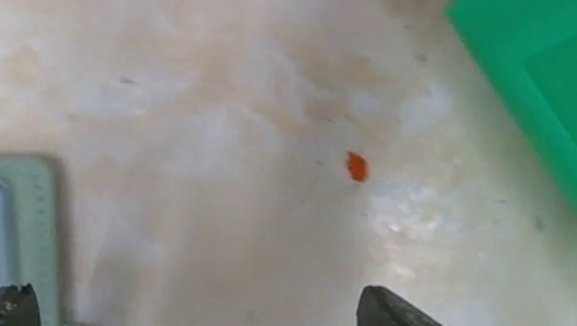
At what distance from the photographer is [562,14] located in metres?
0.124

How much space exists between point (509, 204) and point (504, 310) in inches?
1.02

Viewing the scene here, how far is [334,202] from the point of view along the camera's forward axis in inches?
6.69

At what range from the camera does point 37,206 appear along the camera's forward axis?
6.37 inches

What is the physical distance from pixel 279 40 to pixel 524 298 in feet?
0.279

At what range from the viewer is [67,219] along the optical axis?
165 mm

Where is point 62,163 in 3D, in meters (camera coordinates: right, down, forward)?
(-0.053, 0.000, 0.164)

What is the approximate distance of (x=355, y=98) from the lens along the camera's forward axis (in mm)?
167

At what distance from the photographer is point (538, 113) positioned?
0.446 feet

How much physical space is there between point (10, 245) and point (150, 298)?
0.035 meters

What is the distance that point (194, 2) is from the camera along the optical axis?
0.531ft

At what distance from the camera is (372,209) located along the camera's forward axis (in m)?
0.171

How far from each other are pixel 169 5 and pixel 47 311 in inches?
3.04

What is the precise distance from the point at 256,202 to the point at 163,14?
1.89 inches

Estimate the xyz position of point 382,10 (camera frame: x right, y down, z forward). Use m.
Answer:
(0.020, -0.034, 0.166)

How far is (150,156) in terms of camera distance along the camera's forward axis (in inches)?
6.50

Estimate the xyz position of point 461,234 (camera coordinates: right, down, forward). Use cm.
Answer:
(4.0, 1.7, 17.3)
